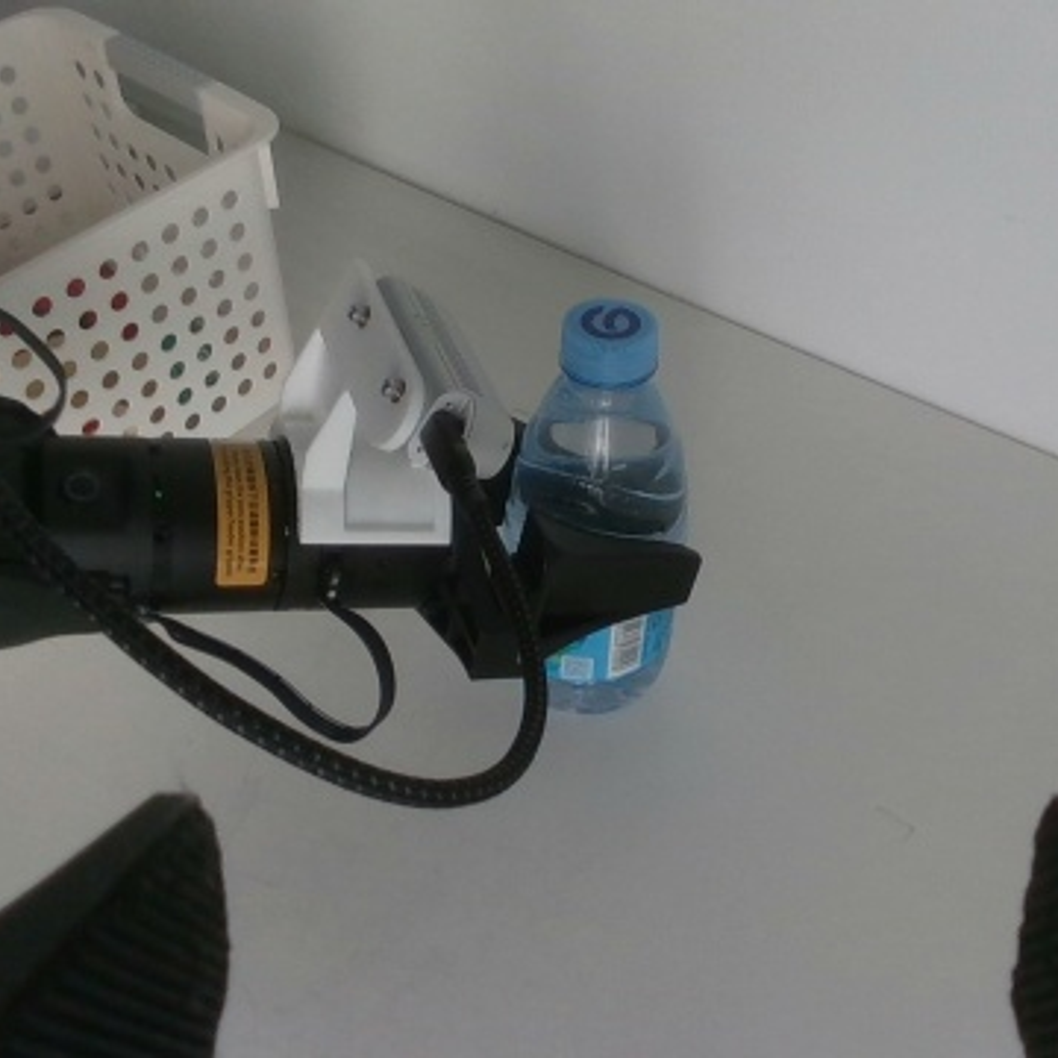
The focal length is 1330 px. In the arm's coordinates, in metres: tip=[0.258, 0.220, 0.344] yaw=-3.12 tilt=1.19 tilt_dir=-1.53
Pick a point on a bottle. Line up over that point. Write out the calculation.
Bottle: pixel (598, 459)
Where the gripper would land: below the image
Offset right in the image: about -0.001 m
Offset up in the image: about 0.286 m
Image right, in the arm's axes = (cos(yaw), sin(yaw)) = (cos(-3.12), sin(-3.12)) = (-1.000, -0.022)
Image up, in the arm's axes = (-sin(yaw), cos(yaw)) = (0.022, -1.000)
Move = offset right * image right + offset up * image up = -0.001 * (-1.000, -0.022) + 0.286 * (0.022, -1.000) = (0.007, -0.286) m
New position = tip + move = (0.258, 0.220) + (0.007, -0.286) = (0.265, -0.066) m
Length of the move = sqrt(0.007^2 + (-0.286)^2) = 0.286 m
Lined up before the move (within 0.02 m)? 0.286 >= 0.02, so no
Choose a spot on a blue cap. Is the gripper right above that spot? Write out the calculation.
Blue cap: pixel (609, 327)
Where the gripper would land: below the image
Offset right in the image: about 0.005 m
Offset up in the image: about 0.306 m
Image right, in the arm's axes = (cos(yaw), sin(yaw)) = (cos(-3.12), sin(-3.12)) = (-1.000, -0.022)
Image up, in the arm's axes = (-sin(yaw), cos(yaw)) = (0.022, -1.000)
Move = offset right * image right + offset up * image up = 0.005 * (-1.000, -0.022) + 0.306 * (0.022, -1.000) = (0.002, -0.306) m
New position = tip + move = (0.258, 0.220) + (0.002, -0.306) = (0.260, -0.086) m
Length of the move = sqrt(0.002^2 + (-0.306)^2) = 0.306 m
Lined up (within 0.02 m)? 0.306 >= 0.02, so no
